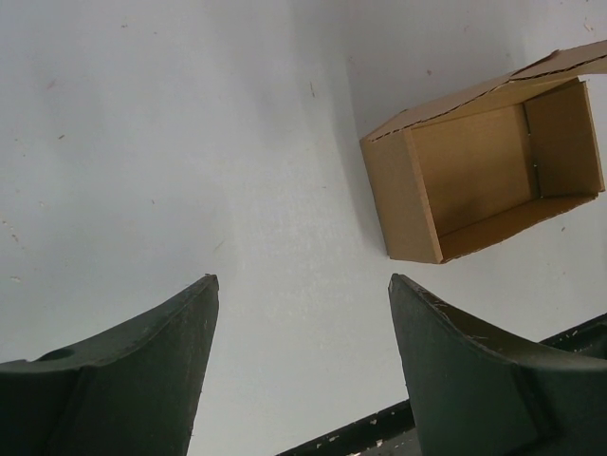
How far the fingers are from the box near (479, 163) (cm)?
23.0
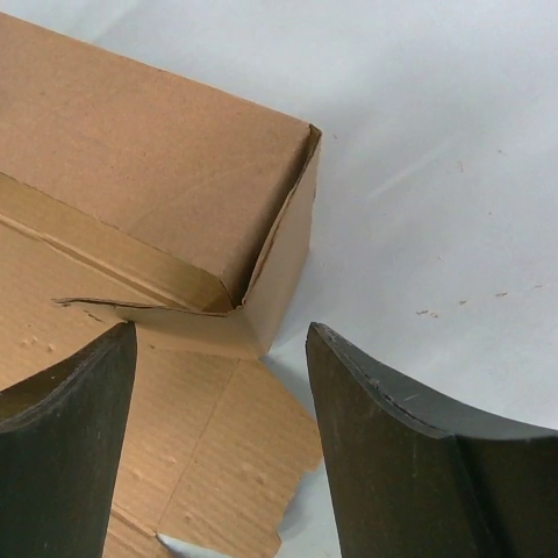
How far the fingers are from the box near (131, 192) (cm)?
5.4
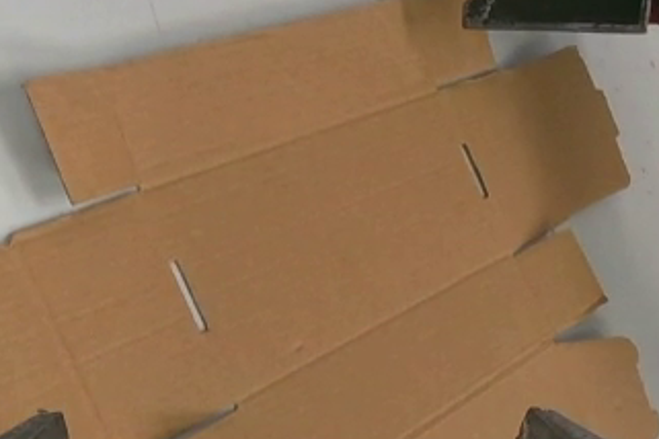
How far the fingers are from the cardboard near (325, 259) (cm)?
20.4
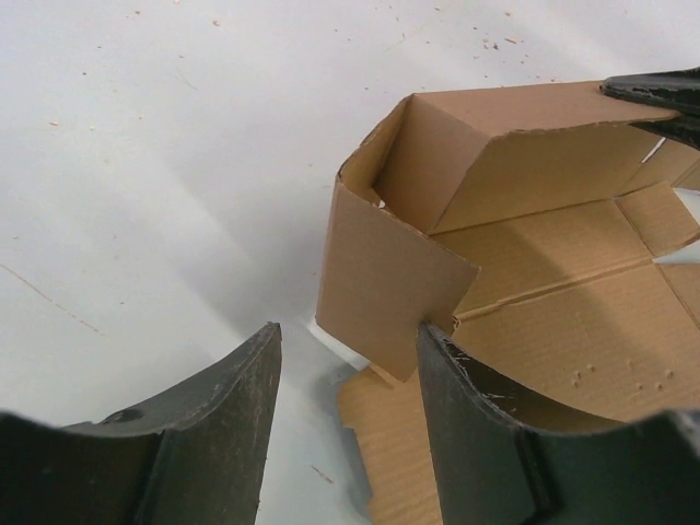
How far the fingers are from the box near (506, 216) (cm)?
14.0
